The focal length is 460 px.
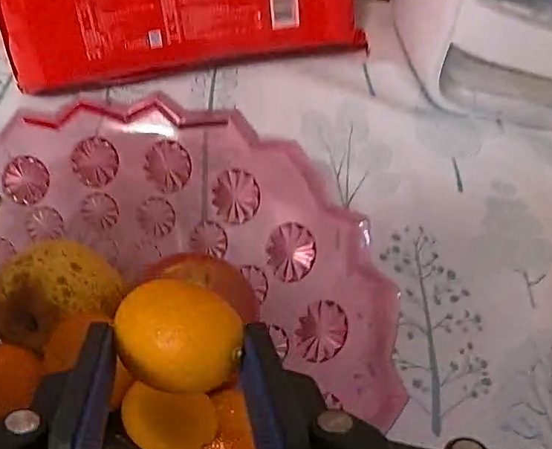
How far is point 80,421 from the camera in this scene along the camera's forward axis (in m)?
0.076

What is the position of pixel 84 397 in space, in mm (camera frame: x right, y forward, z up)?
(-38, 83, -36)

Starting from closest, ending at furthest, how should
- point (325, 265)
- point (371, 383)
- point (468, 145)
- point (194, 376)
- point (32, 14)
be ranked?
point (194, 376) < point (371, 383) < point (325, 265) < point (32, 14) < point (468, 145)

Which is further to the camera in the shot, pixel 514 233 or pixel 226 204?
pixel 514 233

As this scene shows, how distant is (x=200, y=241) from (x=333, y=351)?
9.7 cm

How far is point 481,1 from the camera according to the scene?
0.251 metres

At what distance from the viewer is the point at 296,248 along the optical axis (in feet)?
0.741

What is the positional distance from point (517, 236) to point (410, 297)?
0.106m

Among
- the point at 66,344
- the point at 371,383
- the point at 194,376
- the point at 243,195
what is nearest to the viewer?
the point at 194,376

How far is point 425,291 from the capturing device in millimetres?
271

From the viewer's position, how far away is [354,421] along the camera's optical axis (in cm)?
8.3

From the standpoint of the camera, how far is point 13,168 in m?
0.227

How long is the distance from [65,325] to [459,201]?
0.267 meters

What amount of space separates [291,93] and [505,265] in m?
0.206

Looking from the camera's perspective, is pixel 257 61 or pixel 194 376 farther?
pixel 257 61

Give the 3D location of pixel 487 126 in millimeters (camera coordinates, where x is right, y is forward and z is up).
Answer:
(185, 353, 80)

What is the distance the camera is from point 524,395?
0.787 feet

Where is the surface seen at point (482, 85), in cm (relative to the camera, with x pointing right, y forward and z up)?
(17.7, 33.9, 11.1)

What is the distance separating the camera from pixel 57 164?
239mm

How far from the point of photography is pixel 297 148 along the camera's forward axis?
0.227 m

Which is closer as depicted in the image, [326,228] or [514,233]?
[326,228]

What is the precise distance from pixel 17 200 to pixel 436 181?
281 mm

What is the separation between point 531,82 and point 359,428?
34.9 centimetres
